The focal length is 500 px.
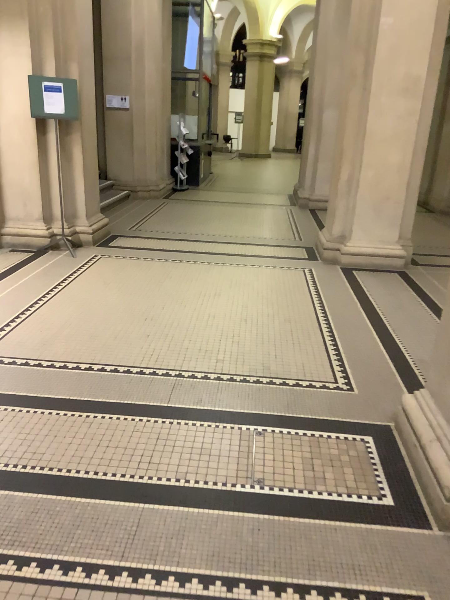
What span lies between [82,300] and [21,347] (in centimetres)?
91

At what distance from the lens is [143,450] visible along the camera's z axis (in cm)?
232

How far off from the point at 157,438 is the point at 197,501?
18.4 inches

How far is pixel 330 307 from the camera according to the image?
13.8 ft

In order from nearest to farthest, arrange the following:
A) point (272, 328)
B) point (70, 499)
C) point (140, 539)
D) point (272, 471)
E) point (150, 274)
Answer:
1. point (140, 539)
2. point (70, 499)
3. point (272, 471)
4. point (272, 328)
5. point (150, 274)

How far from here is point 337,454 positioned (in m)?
2.35

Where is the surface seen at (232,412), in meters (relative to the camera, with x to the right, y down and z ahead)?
(0.04, 0.64, 2.67)

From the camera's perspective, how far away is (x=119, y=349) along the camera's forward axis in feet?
10.8

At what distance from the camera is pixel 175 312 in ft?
13.0

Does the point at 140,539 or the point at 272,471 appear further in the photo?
the point at 272,471

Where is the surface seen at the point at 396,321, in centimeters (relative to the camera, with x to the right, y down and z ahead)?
(140, 23, 404)

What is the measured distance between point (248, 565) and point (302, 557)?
7.9 inches

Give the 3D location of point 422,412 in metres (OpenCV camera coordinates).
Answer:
(0.94, 0.57, 2.37)

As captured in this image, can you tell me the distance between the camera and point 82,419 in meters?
2.53

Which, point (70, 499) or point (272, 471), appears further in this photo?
point (272, 471)

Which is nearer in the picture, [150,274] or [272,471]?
[272,471]

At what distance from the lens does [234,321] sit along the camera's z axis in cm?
385

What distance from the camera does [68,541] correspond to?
1.78m

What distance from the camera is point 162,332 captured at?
3.59 metres

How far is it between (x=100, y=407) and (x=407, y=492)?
1549 millimetres

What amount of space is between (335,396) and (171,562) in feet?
4.71

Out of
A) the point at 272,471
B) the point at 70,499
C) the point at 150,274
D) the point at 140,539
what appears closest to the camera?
the point at 140,539

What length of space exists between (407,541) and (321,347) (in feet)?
5.62
